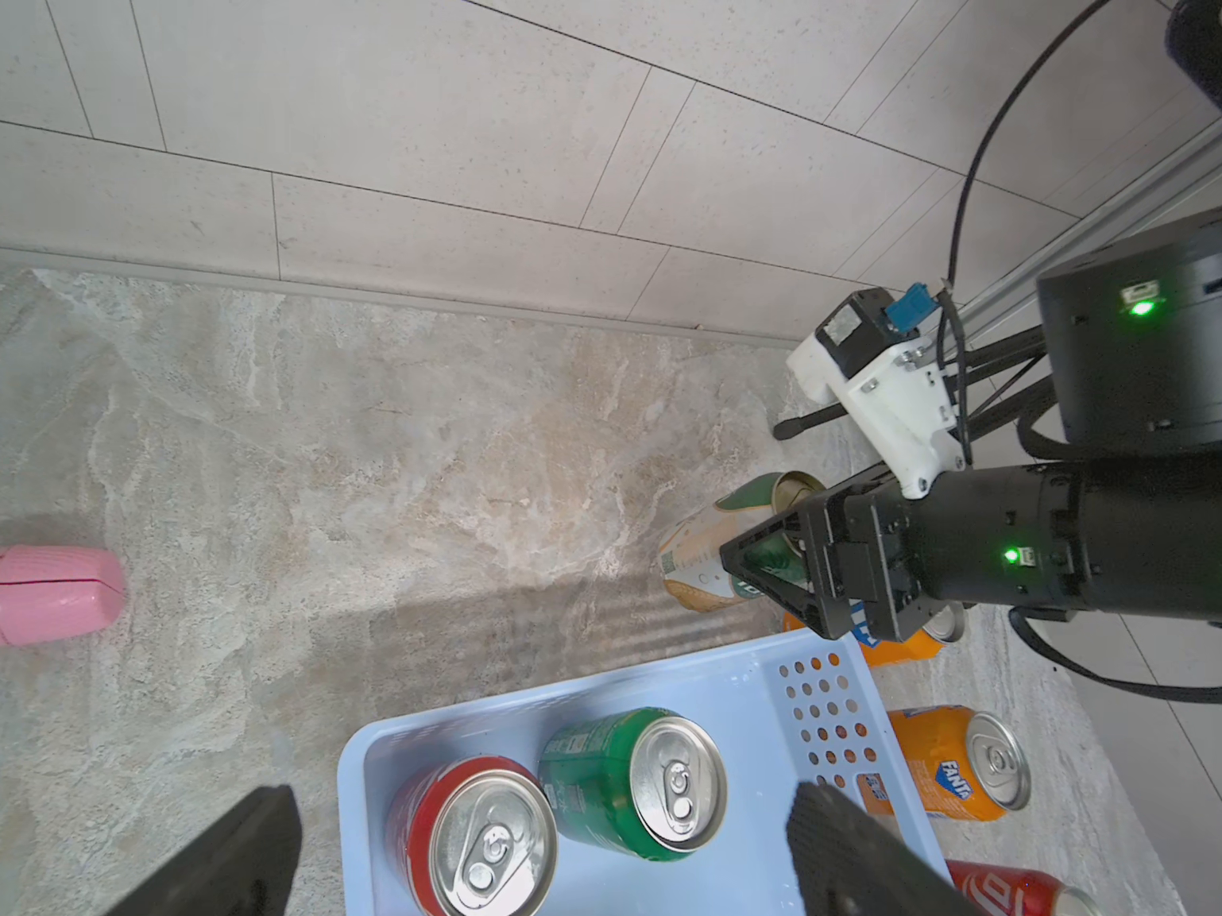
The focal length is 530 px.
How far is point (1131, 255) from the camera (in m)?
0.151
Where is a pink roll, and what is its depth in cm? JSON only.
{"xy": [21, 593], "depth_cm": 24.1}
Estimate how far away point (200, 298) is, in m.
0.374
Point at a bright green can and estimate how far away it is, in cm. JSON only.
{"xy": [635, 779], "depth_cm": 24.0}
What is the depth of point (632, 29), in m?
0.323
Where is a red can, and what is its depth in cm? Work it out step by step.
Position in the image: (470, 816)
Opposite edges: (399, 873), (555, 827)
Apparent span = sqrt((555 - 399)^2 + (873 - 827)^2) = 163 px
Real span ≈ 6.3 cm
Distance = focal length * real span / apparent span = 530 * 6.3 / 163 = 20.5 cm
